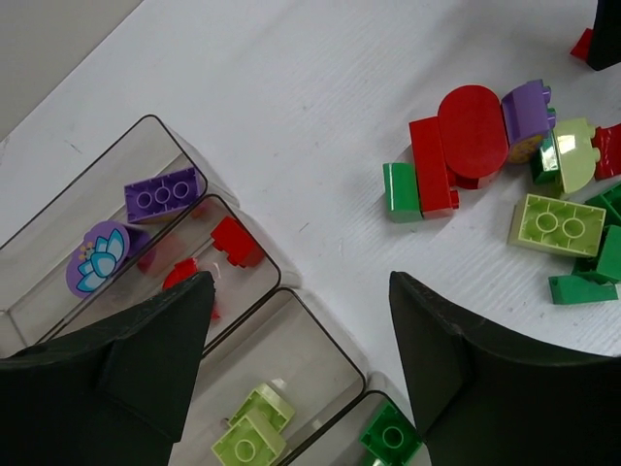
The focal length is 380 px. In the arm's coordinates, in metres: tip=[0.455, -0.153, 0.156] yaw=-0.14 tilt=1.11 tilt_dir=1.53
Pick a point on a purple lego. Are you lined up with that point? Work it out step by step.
Purple lego: pixel (529, 118)
Spot straight below the gripper: (344, 298)
Gap right in the image ≈ 0.120 m
Gap up in the image ≈ 0.098 m
Image right, in the arm's axes = (cos(yaw), sin(yaw)) = (cos(-0.14), sin(-0.14)) = (0.990, -0.140)
Image up, in the arm's axes = (-sin(yaw), cos(yaw)) = (0.140, 0.990)
Move = gap right * image right + gap up * image up = 0.120 * (0.990, -0.140) + 0.098 * (0.140, 0.990) = (0.133, 0.080) m
New position = tip + move = (0.455, -0.153) + (0.133, 0.080) = (0.588, -0.073) m
Length of the move = sqrt(0.133^2 + 0.080^2) = 0.155 m
Lined up (within 0.02 m)? 0.155 >= 0.02, so no
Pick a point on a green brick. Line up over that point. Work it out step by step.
Green brick: pixel (400, 183)
Spot straight below the gripper: (344, 298)
Gap right in the image ≈ 0.044 m
Gap up in the image ≈ 0.069 m
Image right, in the arm's axes = (cos(yaw), sin(yaw)) = (cos(-0.14), sin(-0.14)) = (0.990, -0.140)
Image up, in the arm's axes = (-sin(yaw), cos(yaw)) = (0.140, 0.990)
Move = gap right * image right + gap up * image up = 0.044 * (0.990, -0.140) + 0.069 * (0.140, 0.990) = (0.053, 0.062) m
New position = tip + move = (0.455, -0.153) + (0.053, 0.062) = (0.508, -0.091) m
Length of the move = sqrt(0.053^2 + 0.062^2) = 0.082 m
Lined up before the move (within 0.02 m)? 0.082 >= 0.02, so no
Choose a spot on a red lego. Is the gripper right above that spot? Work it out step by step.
Red lego: pixel (231, 238)
Spot straight below the gripper: (344, 298)
Gap right in the image ≈ -0.073 m
Gap up in the image ≈ 0.041 m
Image right, in the arm's axes = (cos(yaw), sin(yaw)) = (cos(-0.14), sin(-0.14)) = (0.990, -0.140)
Image up, in the arm's axes = (-sin(yaw), cos(yaw)) = (0.140, 0.990)
Move = gap right * image right + gap up * image up = -0.073 * (0.990, -0.140) + 0.041 * (0.140, 0.990) = (-0.067, 0.051) m
New position = tip + move = (0.455, -0.153) + (-0.067, 0.051) = (0.388, -0.102) m
Length of the move = sqrt((-0.067)^2 + 0.051^2) = 0.084 m
Lined up (within 0.02 m)? 0.084 >= 0.02, so no
